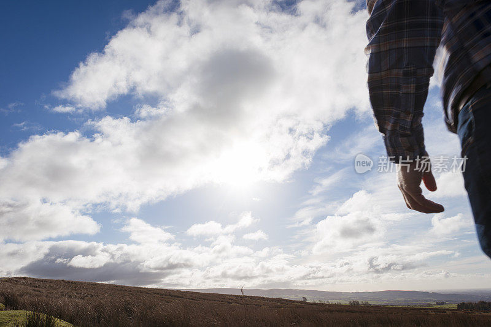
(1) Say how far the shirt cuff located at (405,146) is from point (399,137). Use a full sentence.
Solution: The direct distance between the shirt cuff located at (405,146) and point (399,137) works out to 2.4 cm.
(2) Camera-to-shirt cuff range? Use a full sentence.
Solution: In this image, the depth of the shirt cuff is roughly 72.9 cm.
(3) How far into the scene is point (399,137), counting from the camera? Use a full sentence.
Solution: The scene depth at point (399,137) is 73.4 cm.
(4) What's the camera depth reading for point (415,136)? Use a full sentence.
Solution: Along the camera's viewing axis, point (415,136) is 72.8 cm out.
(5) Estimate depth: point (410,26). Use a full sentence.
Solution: The camera sees point (410,26) at a depth of 68.9 cm.
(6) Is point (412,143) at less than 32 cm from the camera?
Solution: No
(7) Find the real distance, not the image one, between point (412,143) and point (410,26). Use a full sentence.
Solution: Between point (412,143) and point (410,26), the distance is 25.6 cm.
